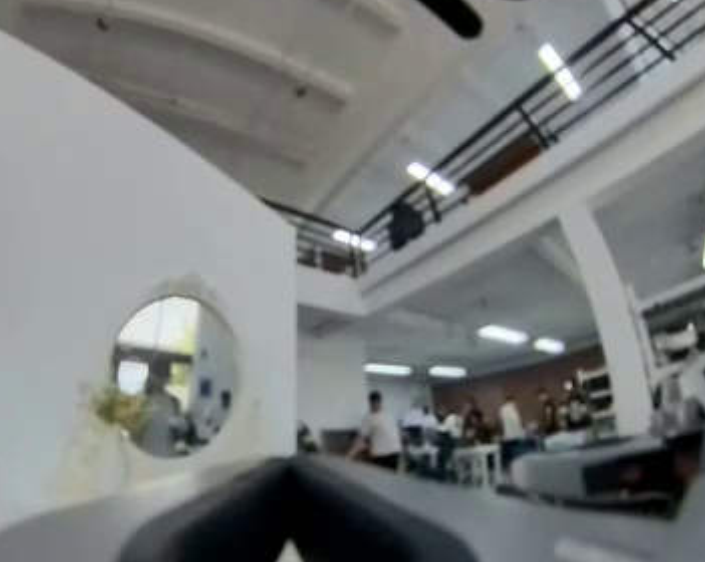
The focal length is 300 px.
1. Estimate the camera's range to the point at x=238, y=169.
5.46 m
2. What distance separates the point at x=473, y=155 from the camera?
3.25 m
3. Quick one: the point at x=133, y=478 or the point at x=452, y=386, which is farther out from the camera?
the point at x=452, y=386
4. Find the depth of the point at x=177, y=47.
3.37 m
